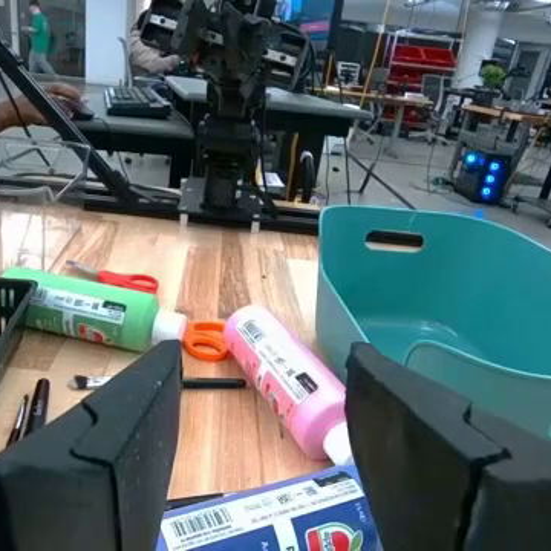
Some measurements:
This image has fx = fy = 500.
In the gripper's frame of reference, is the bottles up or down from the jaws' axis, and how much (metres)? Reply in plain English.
Looking through the wrist camera, the vertical separation between the gripper's forward line and the bottles is 0.130 meters down.

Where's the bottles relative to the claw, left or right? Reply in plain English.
Compared with the jaws, the bottles is off to the right.

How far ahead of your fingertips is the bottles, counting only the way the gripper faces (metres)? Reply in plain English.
Moving straight along its axis, the tool tip reaches the level of the bottles after 0.202 meters.

